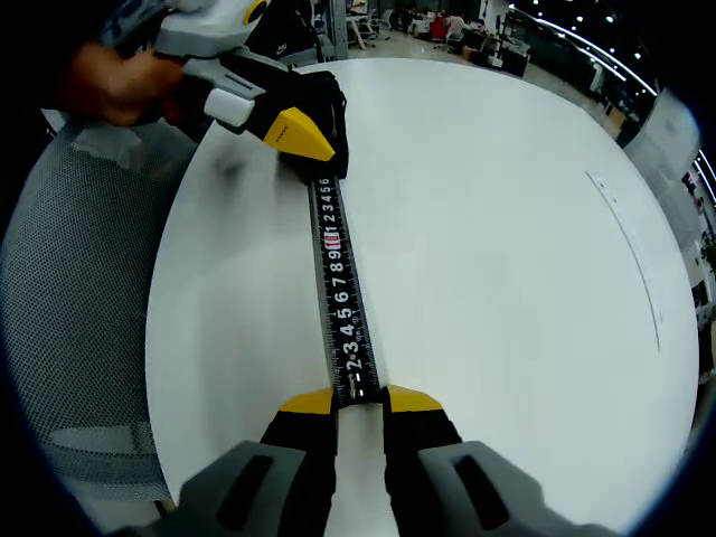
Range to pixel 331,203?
~6.7 in

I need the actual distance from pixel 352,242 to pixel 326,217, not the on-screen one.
~1.0 in

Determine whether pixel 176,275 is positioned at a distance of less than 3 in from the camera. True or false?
False

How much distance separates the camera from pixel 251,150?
~8.9 in

